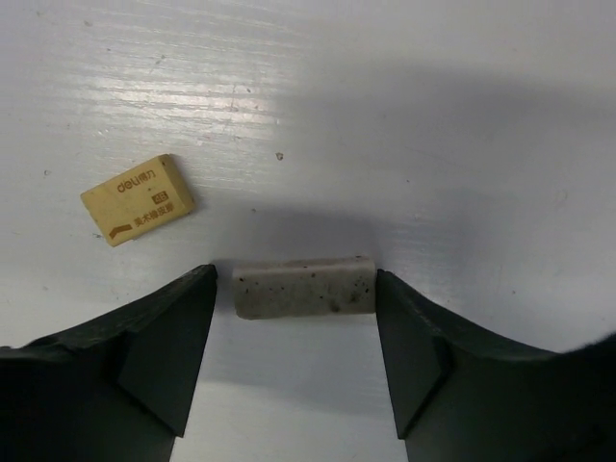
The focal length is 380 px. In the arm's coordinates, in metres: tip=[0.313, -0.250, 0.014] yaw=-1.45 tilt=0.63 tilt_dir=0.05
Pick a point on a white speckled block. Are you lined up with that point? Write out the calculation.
White speckled block: at (302, 287)
Going straight down, the gripper lands at: (292, 276)
Gap right in the image ≈ 0.004 m
Gap up in the image ≈ -0.002 m
Image right, in the arm's axes = (cos(yaw), sin(yaw)) = (cos(-1.45), sin(-1.45)) = (0.121, -0.993)
Image up, in the arm's axes = (-sin(yaw), cos(yaw)) = (0.993, 0.121)
Move = gap right × image right + gap up × image up = 0.004 × (0.121, -0.993) + (-0.002) × (0.993, 0.121) = (-0.002, -0.004) m
New position = tip + move = (0.313, -0.250) + (-0.002, -0.004) = (0.311, -0.254) m
Length of the move = √((-0.002)² + (-0.004)²) = 0.004 m
Lined up (within 0.02 m)? 0.004 < 0.02, so yes
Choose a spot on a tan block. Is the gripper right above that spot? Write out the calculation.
Tan block: at (139, 199)
Going straight down, the gripper lands at: (292, 276)
Gap right in the image ≈ -0.052 m
Gap up in the image ≈ 0.033 m
Image right, in the arm's axes = (cos(yaw), sin(yaw)) = (cos(-1.45), sin(-1.45)) = (0.121, -0.993)
Image up, in the arm's axes = (-sin(yaw), cos(yaw)) = (0.993, 0.121)
Move = gap right × image right + gap up × image up = -0.052 × (0.121, -0.993) + 0.033 × (0.993, 0.121) = (0.026, 0.056) m
New position = tip + move = (0.313, -0.250) + (0.026, 0.056) = (0.339, -0.194) m
Length of the move = √(0.026² + 0.056²) = 0.062 m
Lined up (within 0.02 m)? 0.062 ≥ 0.02, so no
